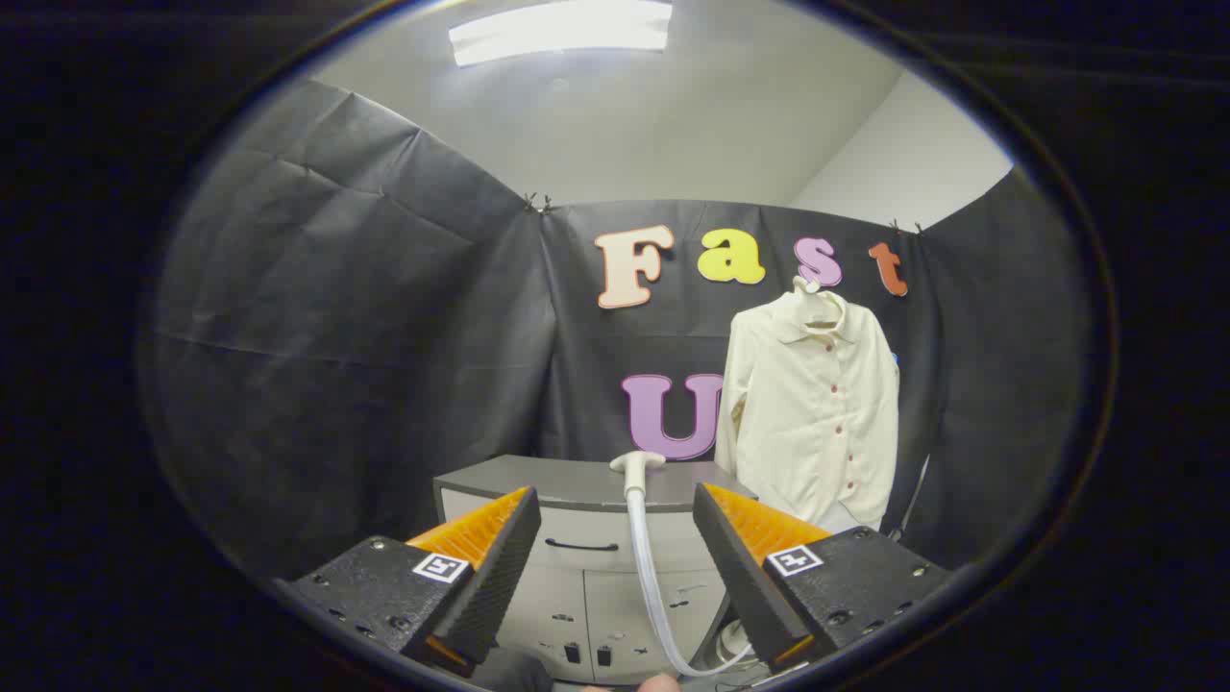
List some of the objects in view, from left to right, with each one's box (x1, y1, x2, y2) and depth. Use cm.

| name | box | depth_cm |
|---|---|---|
| orange letter | [594, 225, 674, 309] | 99.9 |
| purple letter | [622, 375, 723, 459] | 93.5 |
| yellow letter | [698, 229, 766, 284] | 98.1 |
| cream button-up shirt | [715, 281, 899, 532] | 54.8 |
| purple letter | [794, 237, 842, 286] | 95.9 |

